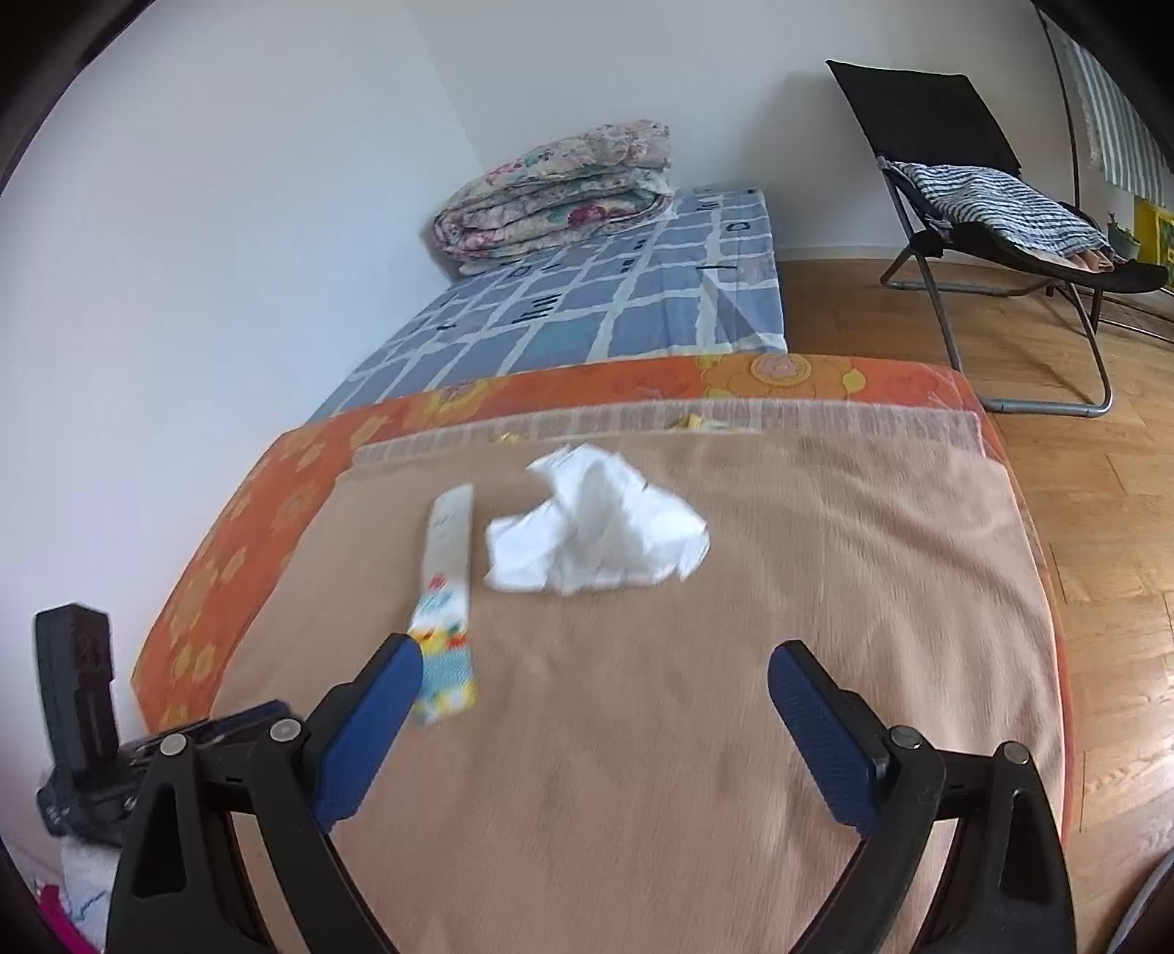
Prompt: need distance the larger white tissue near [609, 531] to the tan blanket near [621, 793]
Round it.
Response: 14 cm.

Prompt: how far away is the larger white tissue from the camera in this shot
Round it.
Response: 26 cm.

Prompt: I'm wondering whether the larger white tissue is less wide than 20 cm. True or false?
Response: True.

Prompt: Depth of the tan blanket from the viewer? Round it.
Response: 19 cm.

